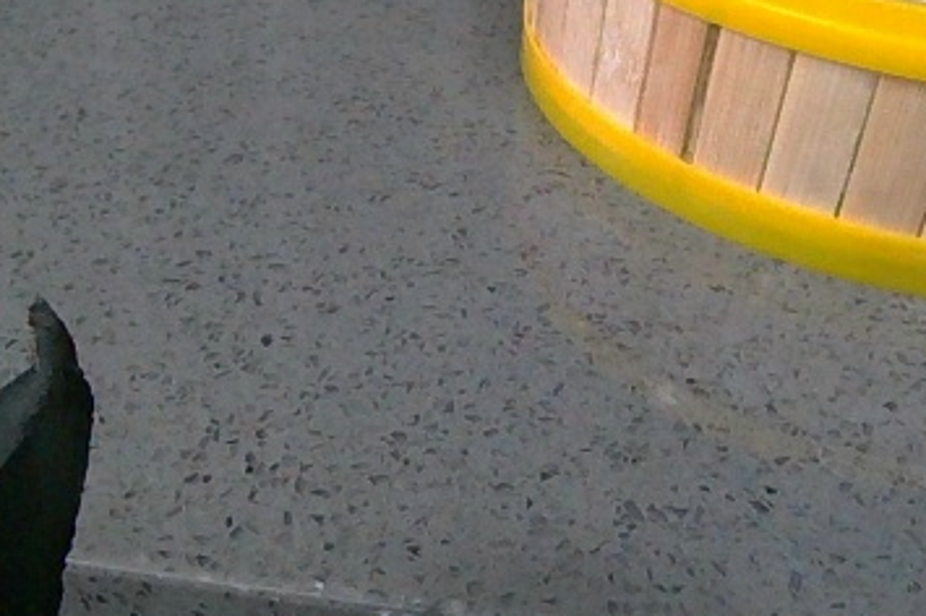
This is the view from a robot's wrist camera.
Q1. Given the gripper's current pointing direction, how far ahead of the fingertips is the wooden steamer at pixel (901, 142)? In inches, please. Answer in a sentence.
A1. Looking down the gripper's axis, the fingertips are behind the wooden steamer at pixel (901, 142) by 5 in.

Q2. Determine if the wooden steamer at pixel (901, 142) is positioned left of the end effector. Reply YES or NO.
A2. NO

